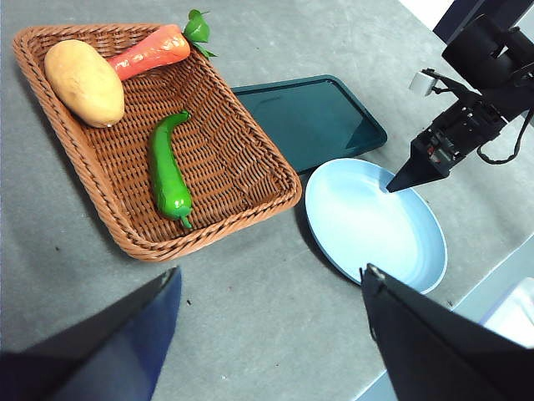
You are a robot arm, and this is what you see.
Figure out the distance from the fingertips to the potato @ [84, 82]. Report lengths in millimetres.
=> 321mm
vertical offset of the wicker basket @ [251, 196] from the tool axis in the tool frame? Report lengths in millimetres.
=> 71mm down
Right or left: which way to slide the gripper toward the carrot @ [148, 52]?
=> Left
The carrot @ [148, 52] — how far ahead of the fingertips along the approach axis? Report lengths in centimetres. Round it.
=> 35cm
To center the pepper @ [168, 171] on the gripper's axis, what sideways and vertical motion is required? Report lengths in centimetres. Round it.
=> 10cm left and 3cm down
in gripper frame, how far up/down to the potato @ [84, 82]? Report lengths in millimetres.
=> 51mm up
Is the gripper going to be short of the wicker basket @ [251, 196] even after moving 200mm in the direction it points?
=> Yes
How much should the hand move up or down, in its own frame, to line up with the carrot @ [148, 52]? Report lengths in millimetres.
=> 79mm up
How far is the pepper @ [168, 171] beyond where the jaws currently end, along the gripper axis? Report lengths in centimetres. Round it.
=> 24cm
